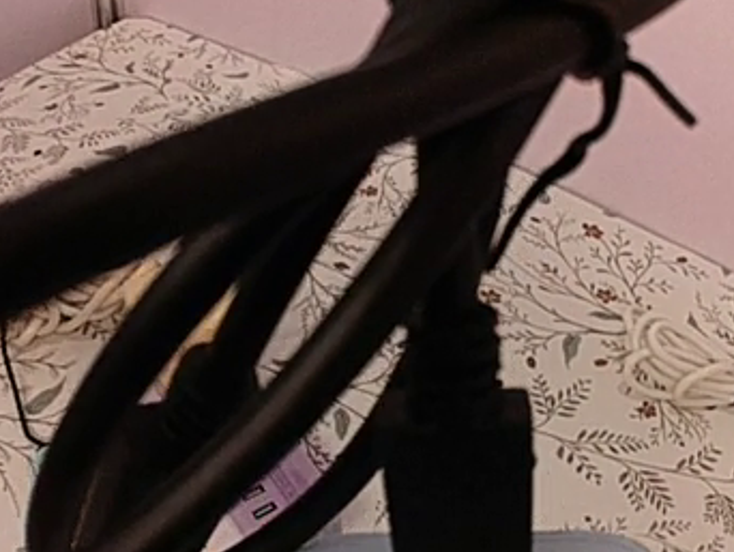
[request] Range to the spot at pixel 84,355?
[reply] around 46.4 cm
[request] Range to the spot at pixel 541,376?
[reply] around 47.1 cm
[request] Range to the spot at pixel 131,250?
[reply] around 3.9 cm
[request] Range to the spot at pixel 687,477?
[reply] around 41.7 cm
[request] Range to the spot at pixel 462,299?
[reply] around 5.9 cm
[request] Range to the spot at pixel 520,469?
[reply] around 5.9 cm
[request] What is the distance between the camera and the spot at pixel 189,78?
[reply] around 72.3 cm
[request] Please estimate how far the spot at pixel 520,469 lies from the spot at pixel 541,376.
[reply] around 42.8 cm
